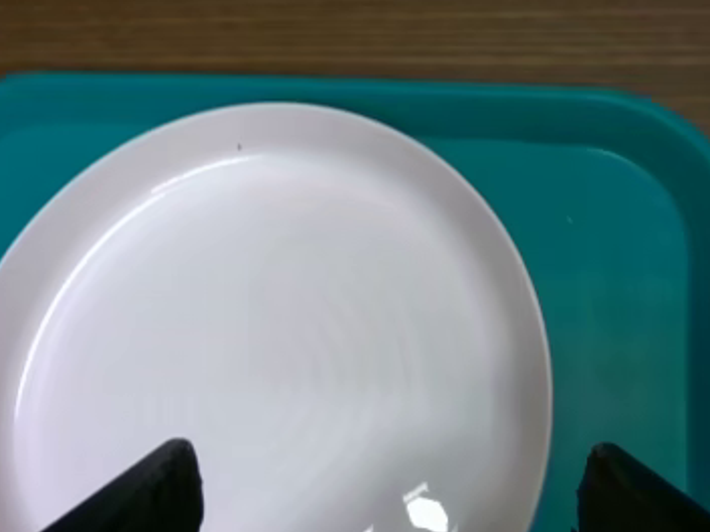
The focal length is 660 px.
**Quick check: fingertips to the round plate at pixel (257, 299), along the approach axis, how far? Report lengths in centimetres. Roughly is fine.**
It's 12 cm.

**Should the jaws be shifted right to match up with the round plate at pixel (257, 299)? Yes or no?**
No

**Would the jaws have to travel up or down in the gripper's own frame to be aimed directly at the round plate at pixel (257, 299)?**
It's down.

